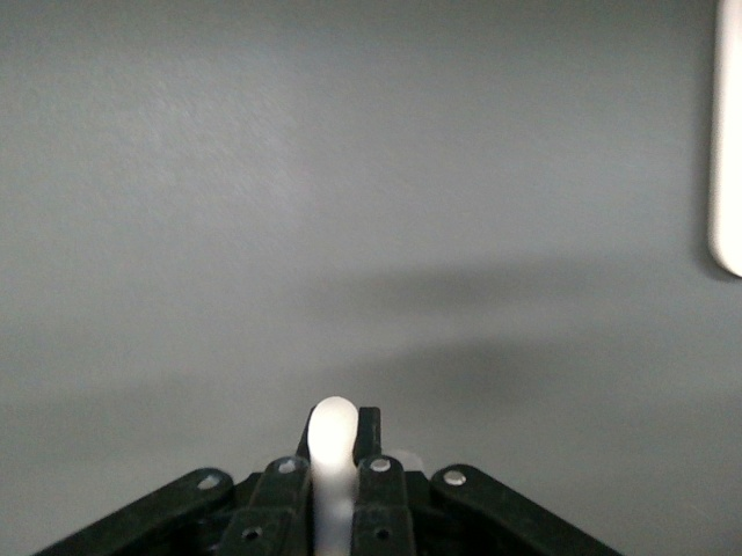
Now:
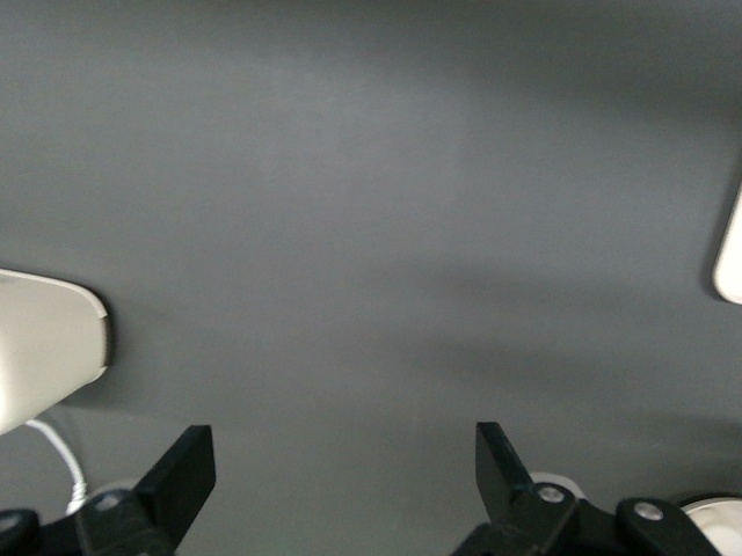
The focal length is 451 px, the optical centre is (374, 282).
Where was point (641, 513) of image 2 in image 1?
on the gripper
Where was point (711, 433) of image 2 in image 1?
out of view
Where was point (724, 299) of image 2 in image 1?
[733, 278]
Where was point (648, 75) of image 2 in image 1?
out of view
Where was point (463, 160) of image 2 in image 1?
[298, 160]
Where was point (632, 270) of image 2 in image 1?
[598, 268]
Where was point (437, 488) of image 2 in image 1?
out of view
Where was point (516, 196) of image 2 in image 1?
[397, 197]
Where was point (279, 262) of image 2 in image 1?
[44, 394]
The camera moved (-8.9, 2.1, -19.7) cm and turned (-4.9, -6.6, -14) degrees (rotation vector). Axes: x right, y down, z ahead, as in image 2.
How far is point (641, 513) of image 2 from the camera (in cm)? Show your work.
Match in image 1: it moves with the camera, so can't triangulate
Depth ≈ 9.5 cm
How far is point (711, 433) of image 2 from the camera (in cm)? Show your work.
Match in image 1: out of view, so can't triangulate
Depth ≈ 54.4 cm
